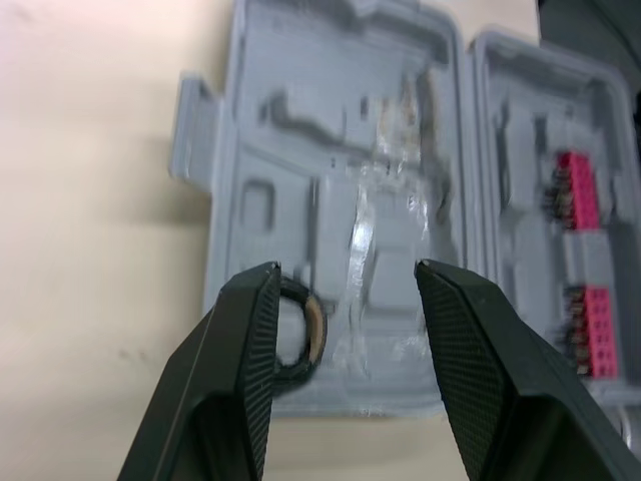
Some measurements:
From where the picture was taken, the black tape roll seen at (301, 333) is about 161 mm away.
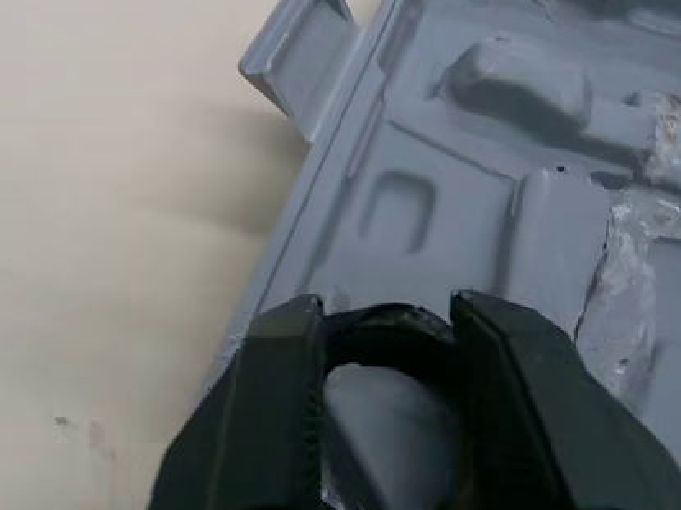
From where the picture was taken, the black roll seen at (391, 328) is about 110 mm away.
